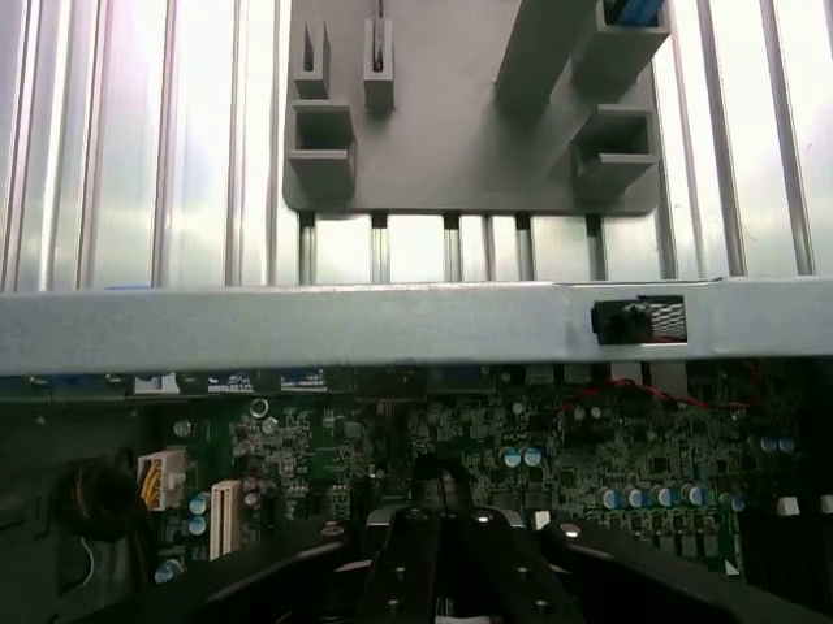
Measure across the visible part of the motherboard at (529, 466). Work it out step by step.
Real size ≈ 29.3 cm
Edges: (186, 461), (794, 471)
Size in the image = √((794 - 186)² + (471 - 461)²) = 608 px
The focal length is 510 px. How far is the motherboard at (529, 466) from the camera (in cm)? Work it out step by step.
Distance = focal length × real size / size in the image = 510 × 29.3 / 608 = 24.6 cm
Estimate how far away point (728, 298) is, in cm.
10.5
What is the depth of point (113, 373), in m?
0.100
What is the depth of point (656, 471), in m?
0.245
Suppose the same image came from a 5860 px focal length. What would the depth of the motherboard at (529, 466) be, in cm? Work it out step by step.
Distance = focal length × real size / size in the image = 5860 × 29.3 / 608 = 282.4 cm
